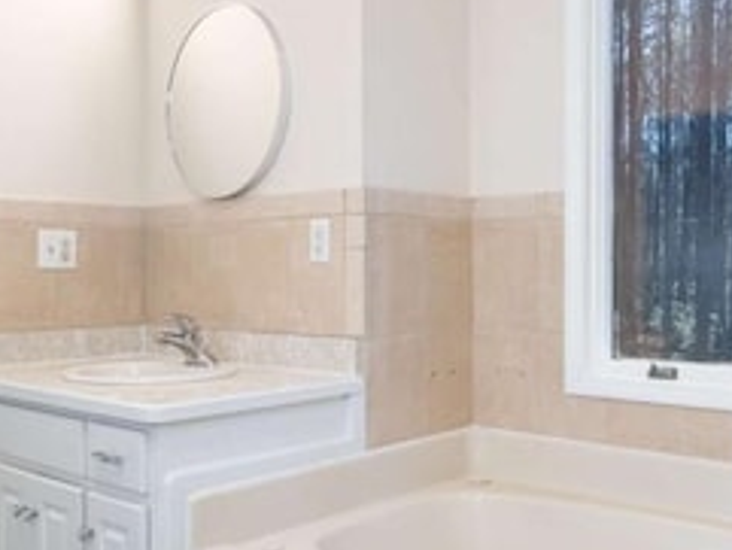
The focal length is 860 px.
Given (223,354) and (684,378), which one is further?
(223,354)

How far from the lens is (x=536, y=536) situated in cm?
219

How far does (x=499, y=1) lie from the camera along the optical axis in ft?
8.06

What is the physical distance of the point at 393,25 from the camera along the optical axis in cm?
232

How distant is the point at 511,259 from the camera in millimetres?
2431

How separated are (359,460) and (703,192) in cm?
111

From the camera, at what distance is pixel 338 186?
2.31 m

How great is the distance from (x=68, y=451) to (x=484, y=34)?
1568 millimetres

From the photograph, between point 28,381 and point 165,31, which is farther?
point 165,31

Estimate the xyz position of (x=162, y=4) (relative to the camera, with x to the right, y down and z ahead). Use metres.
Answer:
(-0.64, -0.89, 2.94)

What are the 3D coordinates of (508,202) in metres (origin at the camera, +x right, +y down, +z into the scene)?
(0.42, -0.21, 2.44)

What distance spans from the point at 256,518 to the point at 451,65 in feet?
4.40

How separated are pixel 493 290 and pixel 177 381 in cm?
90

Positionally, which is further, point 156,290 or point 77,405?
point 156,290

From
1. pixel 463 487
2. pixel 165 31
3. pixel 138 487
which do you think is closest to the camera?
pixel 138 487

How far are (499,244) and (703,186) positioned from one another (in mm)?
605

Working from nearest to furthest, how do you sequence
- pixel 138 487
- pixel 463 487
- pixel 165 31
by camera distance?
pixel 138 487 → pixel 463 487 → pixel 165 31

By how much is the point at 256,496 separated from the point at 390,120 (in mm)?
1020

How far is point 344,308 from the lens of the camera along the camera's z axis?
229 cm

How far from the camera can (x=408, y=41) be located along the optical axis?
2355 millimetres

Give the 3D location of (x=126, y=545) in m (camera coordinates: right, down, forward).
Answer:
(-0.51, 0.59, 1.96)

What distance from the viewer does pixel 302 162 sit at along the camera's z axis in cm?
243

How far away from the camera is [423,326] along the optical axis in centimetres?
239
